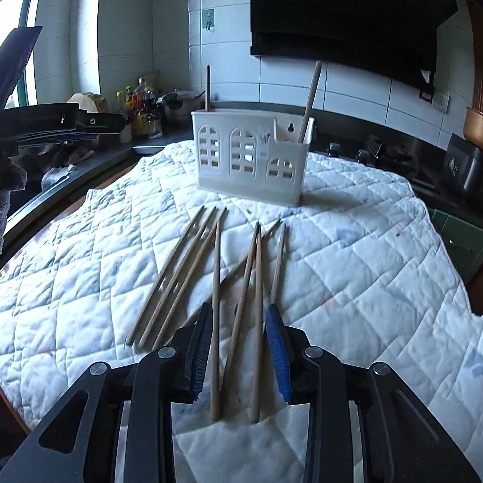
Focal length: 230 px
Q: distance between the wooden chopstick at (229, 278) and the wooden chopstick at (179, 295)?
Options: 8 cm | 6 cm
6 cm
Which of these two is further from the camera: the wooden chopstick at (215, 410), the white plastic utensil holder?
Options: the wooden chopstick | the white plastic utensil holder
the white plastic utensil holder
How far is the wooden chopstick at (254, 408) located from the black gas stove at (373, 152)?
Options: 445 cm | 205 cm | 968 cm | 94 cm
94 cm
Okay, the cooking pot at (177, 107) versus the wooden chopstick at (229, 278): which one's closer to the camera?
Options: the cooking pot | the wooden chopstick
the wooden chopstick
